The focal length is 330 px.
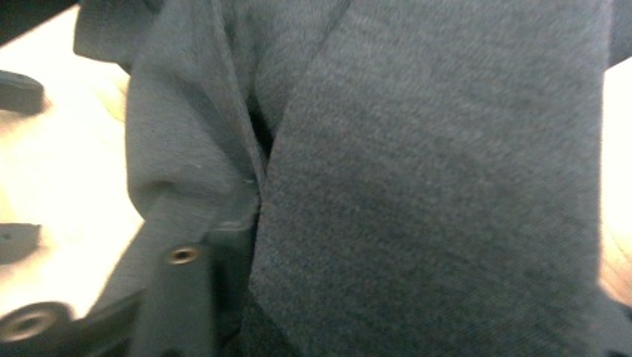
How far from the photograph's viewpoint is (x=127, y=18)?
15.3cm

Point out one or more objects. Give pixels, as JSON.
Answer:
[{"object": "cloth", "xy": [433, 185]}]

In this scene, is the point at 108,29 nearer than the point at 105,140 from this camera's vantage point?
Yes

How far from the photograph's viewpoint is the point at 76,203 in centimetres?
17.1

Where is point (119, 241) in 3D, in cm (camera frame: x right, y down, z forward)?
(-9.6, 3.2, 15.9)

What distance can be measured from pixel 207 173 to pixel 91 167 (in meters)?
0.124

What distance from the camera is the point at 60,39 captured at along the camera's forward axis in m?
0.235

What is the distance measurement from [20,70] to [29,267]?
15.1 cm

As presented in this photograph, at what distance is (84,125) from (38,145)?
0.094 feet

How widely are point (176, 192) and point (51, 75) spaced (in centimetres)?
19.4

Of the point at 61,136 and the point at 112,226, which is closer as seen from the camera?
the point at 112,226

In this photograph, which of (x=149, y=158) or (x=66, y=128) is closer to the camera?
(x=149, y=158)

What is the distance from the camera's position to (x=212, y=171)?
9.8 centimetres

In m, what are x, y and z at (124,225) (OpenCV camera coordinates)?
(-0.096, 0.024, 0.162)

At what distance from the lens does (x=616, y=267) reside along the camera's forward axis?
0.132 metres

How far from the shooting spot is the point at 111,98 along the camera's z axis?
0.202 m

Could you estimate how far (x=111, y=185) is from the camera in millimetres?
174

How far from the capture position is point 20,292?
0.500 feet
